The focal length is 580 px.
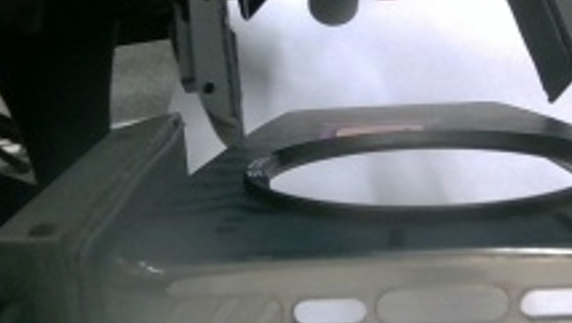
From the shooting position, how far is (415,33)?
362mm

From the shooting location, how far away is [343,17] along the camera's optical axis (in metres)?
0.260

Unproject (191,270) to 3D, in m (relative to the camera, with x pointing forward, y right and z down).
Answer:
(0.064, -0.010, 0.011)

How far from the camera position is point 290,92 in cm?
34.4

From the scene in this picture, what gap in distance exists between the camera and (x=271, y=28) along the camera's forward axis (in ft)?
1.326

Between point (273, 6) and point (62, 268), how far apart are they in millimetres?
385

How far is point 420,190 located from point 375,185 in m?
0.021

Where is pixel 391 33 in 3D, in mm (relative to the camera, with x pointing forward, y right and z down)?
(368, 69, -84)

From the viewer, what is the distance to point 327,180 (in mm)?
273

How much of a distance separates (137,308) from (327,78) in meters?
0.290

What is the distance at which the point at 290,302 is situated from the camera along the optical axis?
0.205 ft

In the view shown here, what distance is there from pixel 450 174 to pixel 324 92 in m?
0.103

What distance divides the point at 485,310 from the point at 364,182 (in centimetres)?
21.0

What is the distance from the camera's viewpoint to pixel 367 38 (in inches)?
14.49

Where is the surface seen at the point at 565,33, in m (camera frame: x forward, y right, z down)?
(0.151, 0.078, -0.036)

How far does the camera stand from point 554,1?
0.154 m

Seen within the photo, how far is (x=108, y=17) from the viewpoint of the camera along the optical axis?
36.5cm

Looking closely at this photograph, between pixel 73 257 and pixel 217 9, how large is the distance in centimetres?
10.3
